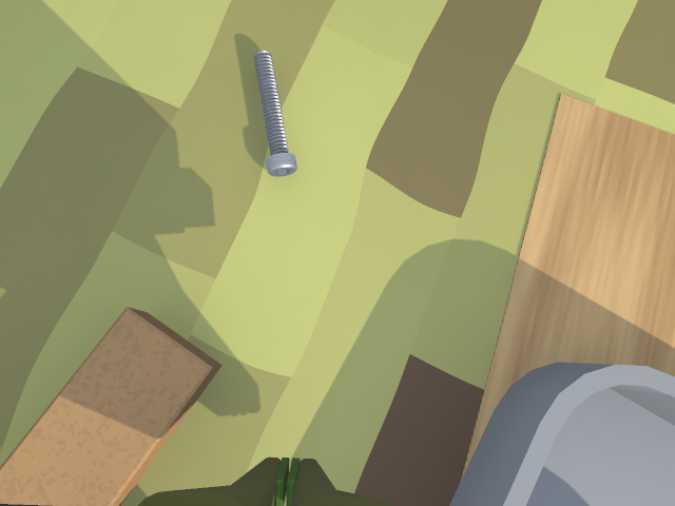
Work out how far the bolt located at (273, 118) is from the camera's viewpoint. Answer in a sentence.
=> The camera is 0.16 meters from the bolt located at (273, 118).
Checking: how far is the box located at (109, 417) from my camera right now? Tell me briefly.
=> 0.12 meters from the camera.
What distance is pixel (583, 256) from the camera at? Answer in a sentence.
=> The camera is 0.17 meters from pixel (583, 256).
In this image, which is closer: pixel (594, 148) or pixel (230, 474)? Answer in a sentence.
=> Pixel (230, 474) sits closer.
Is pixel (562, 60) nearer to the camera than pixel (151, 251), or the other way round? Answer in a sentence.
=> Pixel (151, 251) sits closer.
Pixel (231, 50): less than 0.092 meters from camera? Return a boolean.
=> False
